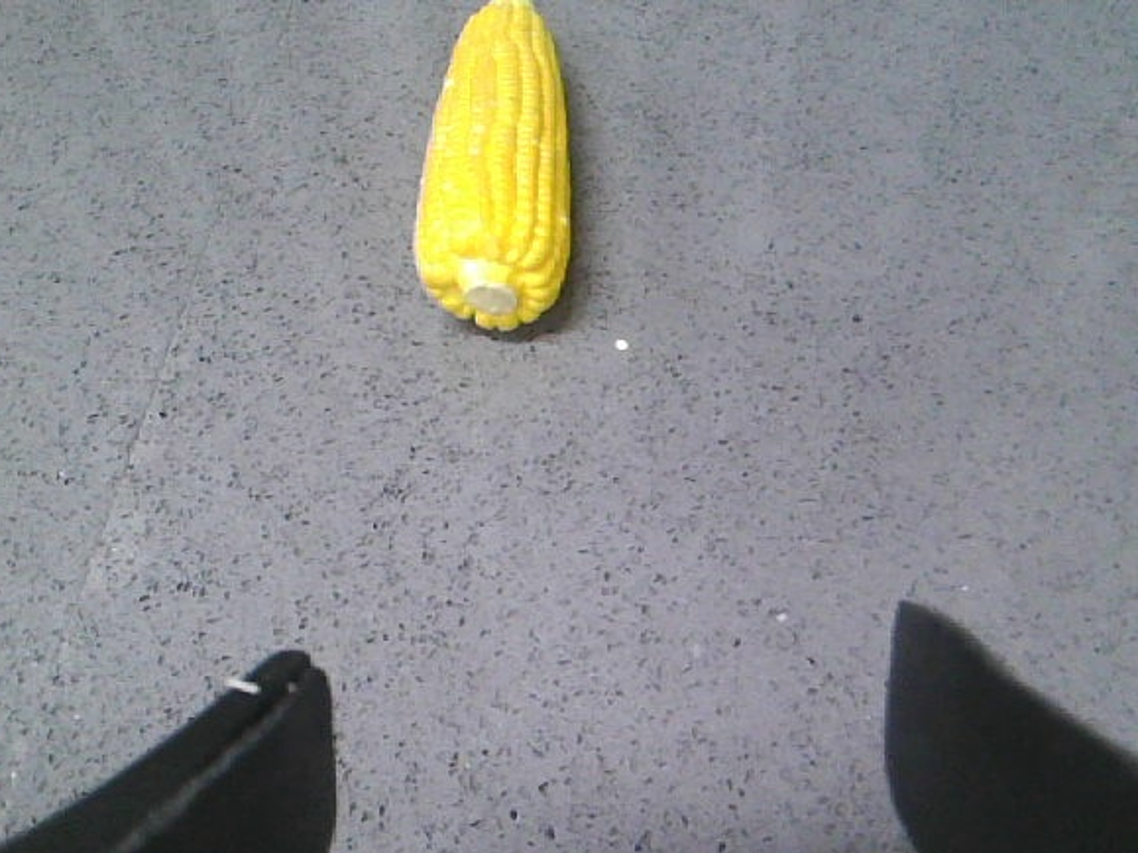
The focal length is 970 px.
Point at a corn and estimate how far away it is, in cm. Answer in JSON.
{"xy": [492, 215], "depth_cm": 30.5}
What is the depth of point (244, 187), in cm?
38.1
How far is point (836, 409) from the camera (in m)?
0.314
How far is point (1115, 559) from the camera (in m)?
0.281
